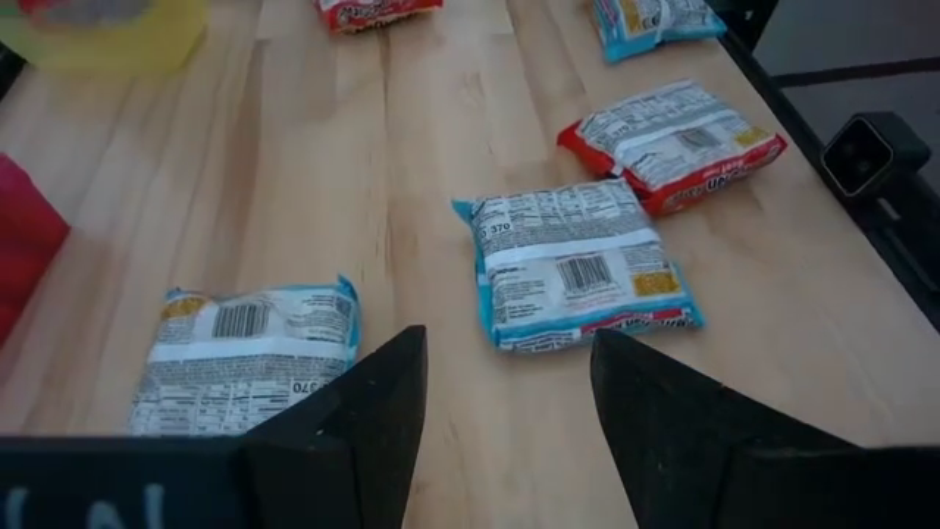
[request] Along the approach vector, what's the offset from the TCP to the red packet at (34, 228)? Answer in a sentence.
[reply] For the fingertips to be even with the red packet at (34, 228), the arm must advance 24.0 cm.
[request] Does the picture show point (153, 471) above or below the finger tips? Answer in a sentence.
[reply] In the picture, point (153, 471) is below the finger tips.
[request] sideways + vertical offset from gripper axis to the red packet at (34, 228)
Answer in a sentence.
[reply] The alignment correction needed for the red packet at (34, 228) in the tool frame is 33.6 cm to the left and 3.5 cm down.
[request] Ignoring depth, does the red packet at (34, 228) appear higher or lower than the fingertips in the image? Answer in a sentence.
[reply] In the image, the red packet at (34, 228) appears higher than the fingertips.
